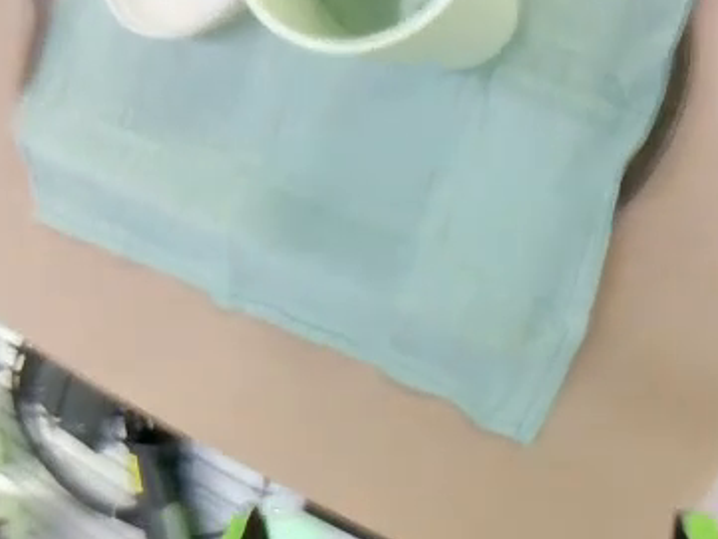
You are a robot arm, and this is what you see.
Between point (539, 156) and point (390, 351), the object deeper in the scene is point (390, 351).
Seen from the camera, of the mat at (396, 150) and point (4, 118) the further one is point (4, 118).
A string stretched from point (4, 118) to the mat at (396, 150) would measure 32.2 centimeters.
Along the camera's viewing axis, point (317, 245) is 40.4 centimeters out.
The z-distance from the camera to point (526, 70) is 36.0 centimeters.
